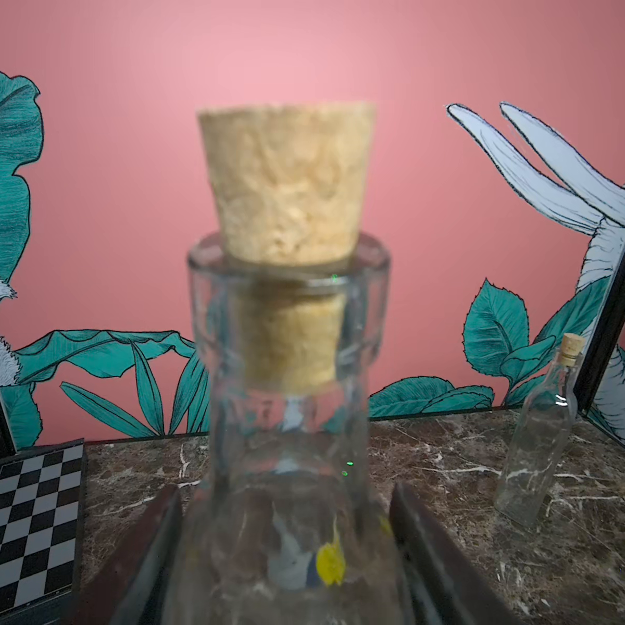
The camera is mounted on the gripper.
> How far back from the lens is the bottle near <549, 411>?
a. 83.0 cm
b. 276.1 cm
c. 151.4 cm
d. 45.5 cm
d
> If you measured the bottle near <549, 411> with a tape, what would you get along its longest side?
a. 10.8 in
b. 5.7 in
a
